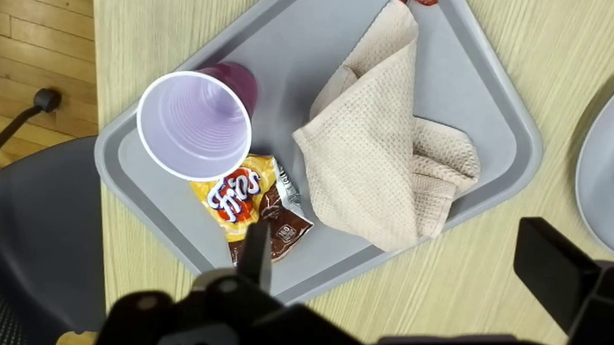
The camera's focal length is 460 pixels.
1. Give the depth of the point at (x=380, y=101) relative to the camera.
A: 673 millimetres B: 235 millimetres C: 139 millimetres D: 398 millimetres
D
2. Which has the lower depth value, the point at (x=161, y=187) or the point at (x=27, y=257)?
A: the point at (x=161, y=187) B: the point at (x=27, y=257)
A
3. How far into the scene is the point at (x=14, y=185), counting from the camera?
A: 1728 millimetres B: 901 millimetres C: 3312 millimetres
B
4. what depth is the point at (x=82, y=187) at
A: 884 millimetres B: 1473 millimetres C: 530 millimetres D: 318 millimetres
A
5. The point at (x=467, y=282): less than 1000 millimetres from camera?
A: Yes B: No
A
